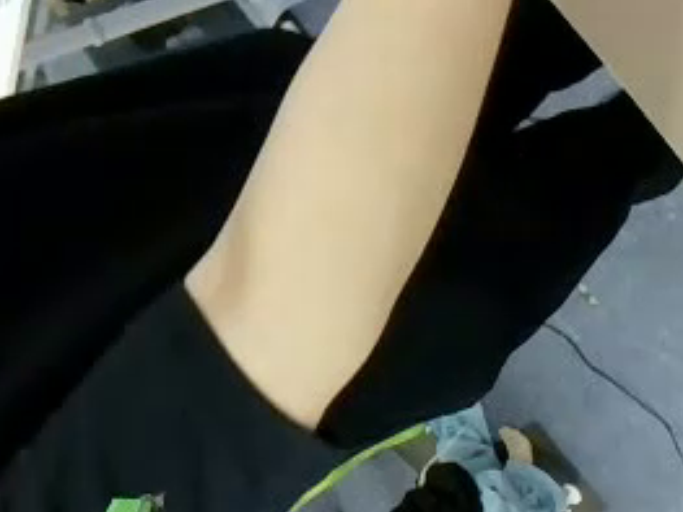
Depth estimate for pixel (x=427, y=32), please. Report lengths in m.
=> 0.340 metres or so.
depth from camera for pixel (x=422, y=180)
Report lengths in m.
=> The camera is 0.368 metres from pixel (x=422, y=180).
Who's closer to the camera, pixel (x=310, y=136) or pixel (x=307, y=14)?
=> Pixel (x=310, y=136) is nearer the lens.
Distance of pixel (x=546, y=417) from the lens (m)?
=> The camera is 2.170 metres from pixel (x=546, y=417).
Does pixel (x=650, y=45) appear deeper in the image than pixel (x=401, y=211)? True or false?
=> true
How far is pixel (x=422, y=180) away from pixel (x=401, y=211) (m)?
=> It comes to 0.015 metres.
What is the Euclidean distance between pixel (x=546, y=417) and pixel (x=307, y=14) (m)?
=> About 1.087 metres apart.
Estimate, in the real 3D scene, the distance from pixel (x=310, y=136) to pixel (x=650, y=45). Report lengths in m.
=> I get 0.239 metres.
